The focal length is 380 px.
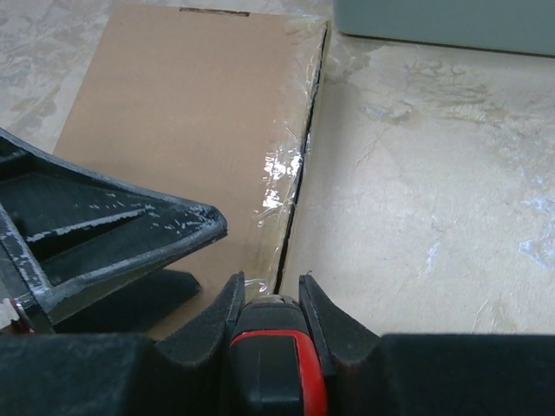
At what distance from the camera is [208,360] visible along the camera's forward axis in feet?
0.224

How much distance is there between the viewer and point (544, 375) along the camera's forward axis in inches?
1.27

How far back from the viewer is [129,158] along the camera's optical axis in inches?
10.80

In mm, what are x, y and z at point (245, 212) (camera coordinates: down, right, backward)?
(3, -21, -251)

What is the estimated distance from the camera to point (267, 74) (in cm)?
28.1

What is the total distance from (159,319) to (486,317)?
22.7cm

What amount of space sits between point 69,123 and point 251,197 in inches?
6.15

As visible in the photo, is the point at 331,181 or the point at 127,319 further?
the point at 331,181

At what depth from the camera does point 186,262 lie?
0.247m

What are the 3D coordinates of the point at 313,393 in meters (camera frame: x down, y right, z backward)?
(0.036, 0.007, -0.072)

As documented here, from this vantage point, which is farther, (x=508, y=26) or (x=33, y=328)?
(x=508, y=26)

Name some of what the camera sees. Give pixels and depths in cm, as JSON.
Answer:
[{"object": "red-and-black box cutter", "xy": [275, 355], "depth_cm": 7.9}]

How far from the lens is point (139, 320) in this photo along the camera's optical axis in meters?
0.207

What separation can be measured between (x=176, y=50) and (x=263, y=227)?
0.533ft

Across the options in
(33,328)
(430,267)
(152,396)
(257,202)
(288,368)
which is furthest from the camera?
(430,267)

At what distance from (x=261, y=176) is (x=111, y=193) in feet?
0.383

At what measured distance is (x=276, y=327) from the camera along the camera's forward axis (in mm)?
92

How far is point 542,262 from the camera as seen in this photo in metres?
0.280
